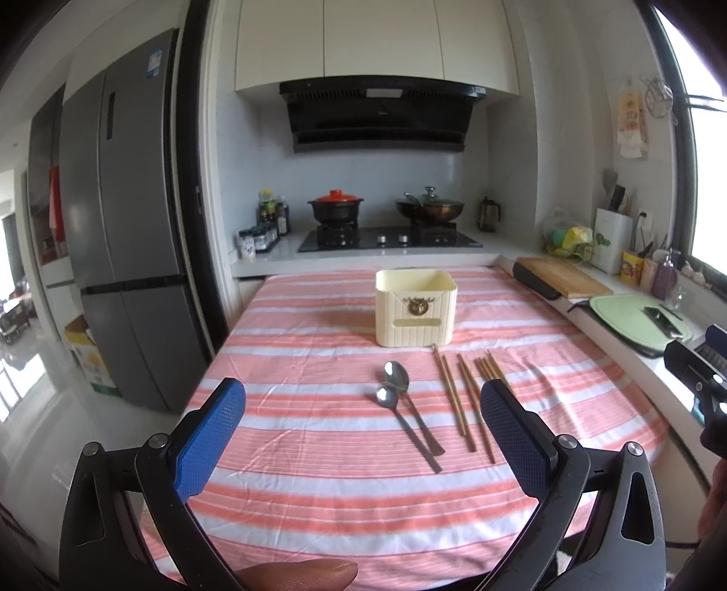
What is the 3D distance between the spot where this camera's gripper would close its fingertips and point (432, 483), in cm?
26.0

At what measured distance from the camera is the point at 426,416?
395 mm

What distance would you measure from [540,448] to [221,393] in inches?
4.33

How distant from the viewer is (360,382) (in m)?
0.477

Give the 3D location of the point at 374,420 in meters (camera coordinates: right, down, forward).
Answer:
(0.020, 0.179, 0.395)

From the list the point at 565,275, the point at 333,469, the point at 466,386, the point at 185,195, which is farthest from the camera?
the point at 185,195

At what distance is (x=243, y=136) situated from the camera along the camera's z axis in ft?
3.337

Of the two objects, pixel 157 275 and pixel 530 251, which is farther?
pixel 530 251

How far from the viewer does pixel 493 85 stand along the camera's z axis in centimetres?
86.2

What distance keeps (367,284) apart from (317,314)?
23.1 cm

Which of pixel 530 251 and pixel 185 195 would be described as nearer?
pixel 185 195

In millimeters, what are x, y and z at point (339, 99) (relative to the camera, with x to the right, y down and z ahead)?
(-98, -915, 1035)

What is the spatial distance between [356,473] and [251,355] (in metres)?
0.344

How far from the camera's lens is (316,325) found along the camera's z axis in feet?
2.151

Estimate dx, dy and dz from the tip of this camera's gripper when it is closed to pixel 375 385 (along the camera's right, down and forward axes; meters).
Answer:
(0.025, 0.110, 0.335)

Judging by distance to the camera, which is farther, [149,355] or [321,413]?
[149,355]

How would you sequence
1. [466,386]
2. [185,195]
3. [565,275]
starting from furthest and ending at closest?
[185,195]
[565,275]
[466,386]

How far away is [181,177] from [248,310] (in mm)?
538

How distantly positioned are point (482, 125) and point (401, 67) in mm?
674

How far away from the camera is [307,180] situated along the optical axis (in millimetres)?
1380

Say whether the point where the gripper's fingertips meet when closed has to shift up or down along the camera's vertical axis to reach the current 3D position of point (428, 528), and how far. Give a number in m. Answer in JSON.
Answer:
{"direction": "down", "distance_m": 0.214}

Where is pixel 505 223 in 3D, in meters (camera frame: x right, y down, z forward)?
(0.742, -0.397, 1.276)

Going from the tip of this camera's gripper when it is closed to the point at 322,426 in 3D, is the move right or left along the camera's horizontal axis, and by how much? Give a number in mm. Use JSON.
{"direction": "left", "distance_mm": 58}

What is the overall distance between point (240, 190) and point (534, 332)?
117.1 centimetres

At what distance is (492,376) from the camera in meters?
0.461

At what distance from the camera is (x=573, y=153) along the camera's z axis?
0.829 metres

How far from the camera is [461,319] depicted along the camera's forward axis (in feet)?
2.128
